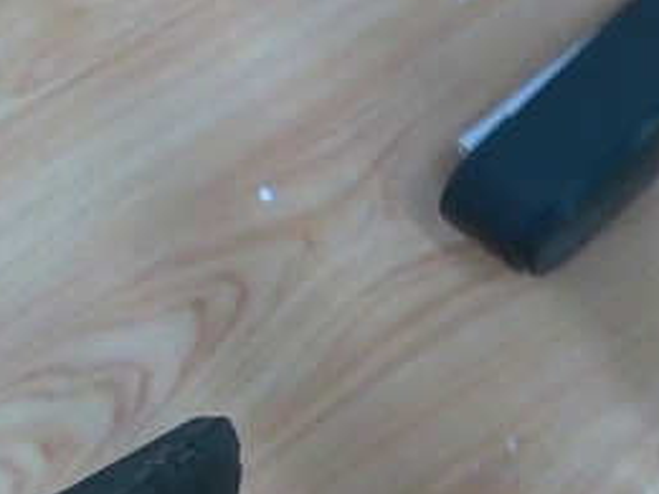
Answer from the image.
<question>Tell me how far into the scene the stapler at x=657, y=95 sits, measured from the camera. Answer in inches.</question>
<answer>The depth is 7.6 in.</answer>
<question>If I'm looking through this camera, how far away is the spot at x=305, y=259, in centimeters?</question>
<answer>It's 22.7 cm away.</answer>
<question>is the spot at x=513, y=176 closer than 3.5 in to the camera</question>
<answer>no</answer>
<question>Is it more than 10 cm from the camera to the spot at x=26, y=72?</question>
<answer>yes</answer>
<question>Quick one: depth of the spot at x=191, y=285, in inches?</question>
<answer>I'd estimate 9.0 in.</answer>
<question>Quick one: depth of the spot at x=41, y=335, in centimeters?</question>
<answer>Approximately 23.2 cm.</answer>
